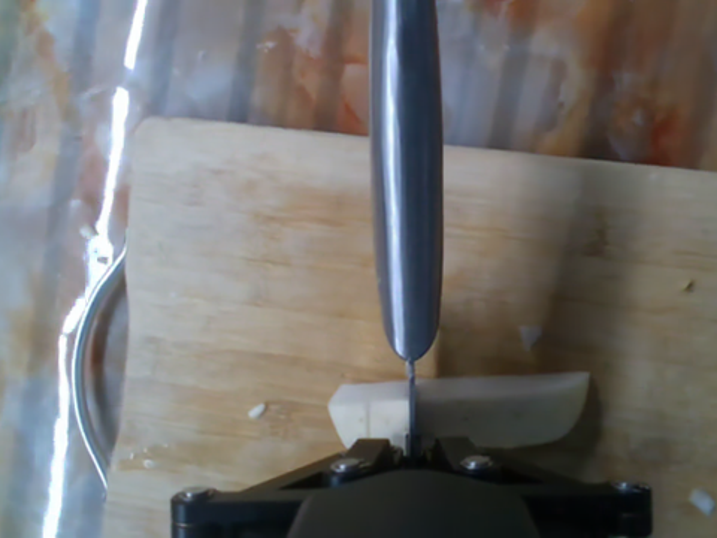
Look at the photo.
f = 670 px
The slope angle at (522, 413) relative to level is 48 degrees.
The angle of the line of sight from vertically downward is 13 degrees.
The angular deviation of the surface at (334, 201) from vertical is 89 degrees.
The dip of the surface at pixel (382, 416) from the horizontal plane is 8 degrees.
